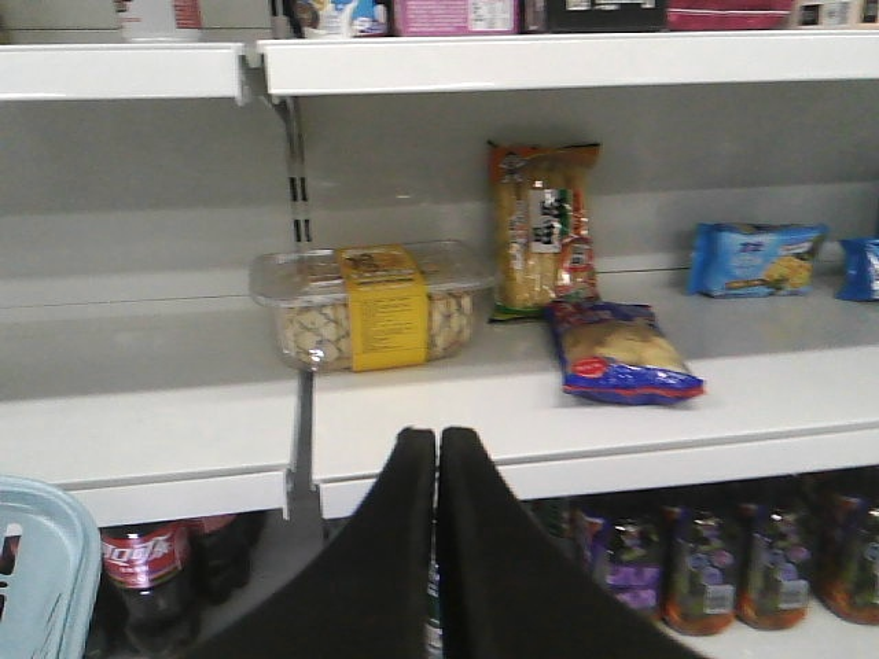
[request] With columns numbered from the left edge, is the column shift that would bring the basket at pixel 50,541 to the centre negative or positive?
[reply] positive
[request] Suppose a fan blew on the basket at pixel 50,541 from the side that faces away from the centre of the picture. Which way would it get pushed, left or right?
[reply] right
